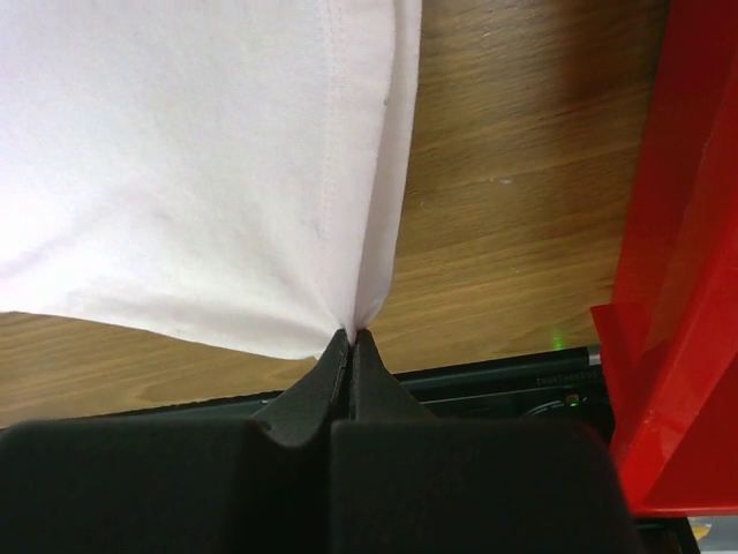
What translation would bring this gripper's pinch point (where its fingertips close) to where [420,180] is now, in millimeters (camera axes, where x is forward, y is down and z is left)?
(12, -55, -23)

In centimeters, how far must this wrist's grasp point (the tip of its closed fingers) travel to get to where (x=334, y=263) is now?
3.7

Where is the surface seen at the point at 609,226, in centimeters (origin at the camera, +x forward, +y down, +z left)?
(17.5, -2.0, -9.2)

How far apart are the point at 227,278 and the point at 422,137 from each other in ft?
0.326

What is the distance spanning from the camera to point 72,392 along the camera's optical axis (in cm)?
30.6

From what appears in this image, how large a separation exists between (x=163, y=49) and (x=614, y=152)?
0.143m

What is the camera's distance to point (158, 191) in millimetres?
160

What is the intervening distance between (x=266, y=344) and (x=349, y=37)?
15.0 centimetres

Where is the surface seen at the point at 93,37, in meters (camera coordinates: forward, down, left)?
(0.124, -0.067, 0.077)

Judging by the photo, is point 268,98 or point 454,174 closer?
point 268,98

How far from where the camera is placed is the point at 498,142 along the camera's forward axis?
0.148 meters

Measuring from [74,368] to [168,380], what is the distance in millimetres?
58

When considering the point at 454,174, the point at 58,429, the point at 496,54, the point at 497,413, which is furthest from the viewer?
the point at 497,413

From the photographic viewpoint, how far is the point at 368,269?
17.5 cm

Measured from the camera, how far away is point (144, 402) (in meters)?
0.312

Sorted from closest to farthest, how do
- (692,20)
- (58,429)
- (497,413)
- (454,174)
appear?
(58,429) → (692,20) → (454,174) → (497,413)

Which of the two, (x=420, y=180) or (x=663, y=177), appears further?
(x=420, y=180)

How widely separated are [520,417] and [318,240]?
177mm

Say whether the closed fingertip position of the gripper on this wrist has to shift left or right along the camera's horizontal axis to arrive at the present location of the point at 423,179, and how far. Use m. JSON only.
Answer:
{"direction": "right", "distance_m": 0.024}

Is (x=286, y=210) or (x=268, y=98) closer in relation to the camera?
(x=268, y=98)

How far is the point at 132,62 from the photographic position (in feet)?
0.421

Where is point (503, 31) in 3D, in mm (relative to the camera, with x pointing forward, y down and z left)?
(122, -67, -36)

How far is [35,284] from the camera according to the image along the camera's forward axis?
199mm

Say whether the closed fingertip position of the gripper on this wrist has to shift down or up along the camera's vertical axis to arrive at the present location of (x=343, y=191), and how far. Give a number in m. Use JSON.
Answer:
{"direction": "up", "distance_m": 0.050}

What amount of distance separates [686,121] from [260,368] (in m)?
0.234

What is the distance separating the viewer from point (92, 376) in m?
0.287

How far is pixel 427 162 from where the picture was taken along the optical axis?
0.155 m
